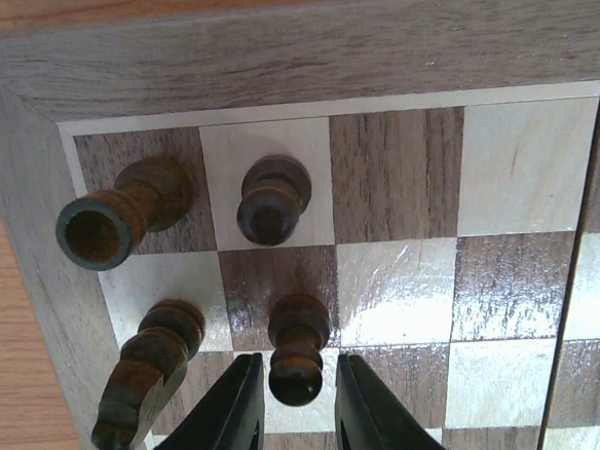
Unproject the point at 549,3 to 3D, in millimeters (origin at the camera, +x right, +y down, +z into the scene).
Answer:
(50, -44, 81)

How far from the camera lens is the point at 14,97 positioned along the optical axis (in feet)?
0.297

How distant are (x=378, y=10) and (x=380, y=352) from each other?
0.084 m

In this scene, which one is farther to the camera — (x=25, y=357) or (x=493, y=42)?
(x=25, y=357)

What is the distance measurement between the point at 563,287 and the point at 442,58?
0.213ft

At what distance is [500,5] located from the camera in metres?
0.081

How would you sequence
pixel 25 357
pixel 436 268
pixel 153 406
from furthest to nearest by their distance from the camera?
pixel 25 357 → pixel 436 268 → pixel 153 406

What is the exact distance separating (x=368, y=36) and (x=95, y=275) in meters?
0.089

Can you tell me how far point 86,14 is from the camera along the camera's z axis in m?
0.107

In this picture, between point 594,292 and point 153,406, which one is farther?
point 594,292

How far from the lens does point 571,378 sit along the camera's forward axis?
0.110 m

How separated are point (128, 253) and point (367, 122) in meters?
0.056

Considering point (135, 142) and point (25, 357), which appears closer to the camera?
point (135, 142)

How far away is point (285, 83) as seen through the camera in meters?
0.088

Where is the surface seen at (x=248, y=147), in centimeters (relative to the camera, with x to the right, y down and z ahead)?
(-1.2, -1.8, 9.2)

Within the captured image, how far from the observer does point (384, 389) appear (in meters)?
0.072

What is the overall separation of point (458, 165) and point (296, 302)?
0.168ft

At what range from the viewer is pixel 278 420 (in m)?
0.119

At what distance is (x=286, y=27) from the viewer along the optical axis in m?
0.084

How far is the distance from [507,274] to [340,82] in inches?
2.46

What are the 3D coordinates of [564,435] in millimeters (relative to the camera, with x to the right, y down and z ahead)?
(79, 62, 117)

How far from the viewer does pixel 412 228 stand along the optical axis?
0.320 ft

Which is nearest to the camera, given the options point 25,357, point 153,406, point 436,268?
point 153,406
